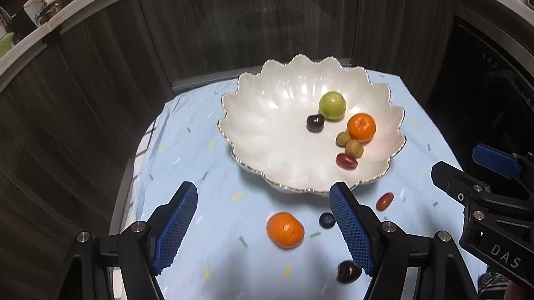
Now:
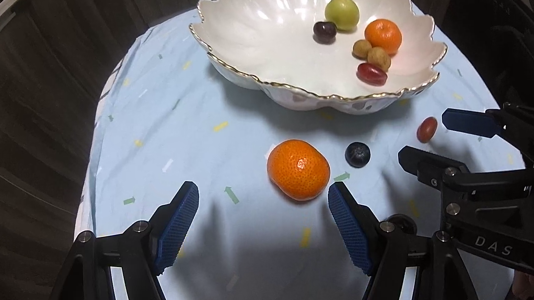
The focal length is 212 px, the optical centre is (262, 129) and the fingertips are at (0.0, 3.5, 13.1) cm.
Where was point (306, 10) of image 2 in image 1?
[306, 99]
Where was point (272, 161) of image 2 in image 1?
[269, 224]
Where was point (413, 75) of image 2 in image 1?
[376, 164]
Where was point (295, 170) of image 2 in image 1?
[282, 231]
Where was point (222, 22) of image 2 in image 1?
[240, 112]
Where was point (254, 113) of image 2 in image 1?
[260, 188]
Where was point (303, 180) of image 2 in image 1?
[286, 237]
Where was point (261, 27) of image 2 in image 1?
[269, 115]
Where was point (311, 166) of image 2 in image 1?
[292, 229]
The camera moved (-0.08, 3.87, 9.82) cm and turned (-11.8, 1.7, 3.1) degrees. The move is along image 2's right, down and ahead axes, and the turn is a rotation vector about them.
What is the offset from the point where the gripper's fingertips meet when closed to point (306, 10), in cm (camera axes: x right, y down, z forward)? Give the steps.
In image 1: (306, 99)
Lens distortion: too large to triangulate
Depth ≈ 28.0 cm
Right of the camera ≈ 6.6 cm
Down from the camera ≈ -18.0 cm
From the fingertips = (right, down, depth) − fingertips = (6.6, -18.0, 28.0) − (0.0, 3.5, 13.1) = (6.6, -21.5, 14.9) cm
If I closed now, would that point be between the fingertips? no
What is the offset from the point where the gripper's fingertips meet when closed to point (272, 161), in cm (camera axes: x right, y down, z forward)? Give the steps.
In image 1: (269, 224)
Lens distortion: too large to triangulate
Depth ≈ 14.0 cm
Right of the camera = (x − centre x) × depth / focal length = (272 − 262) × 14.0 / 212 = 0.7 cm
Down from the camera = (y − centre y) × depth / focal length = (161 − 129) × 14.0 / 212 = 2.1 cm
From the fingertips = (right, down, depth) − fingertips = (0.7, 2.1, 14.0) − (0.0, 3.5, 13.1) = (0.7, -1.4, 0.9) cm
If I closed now, would that point be between the fingertips? maybe
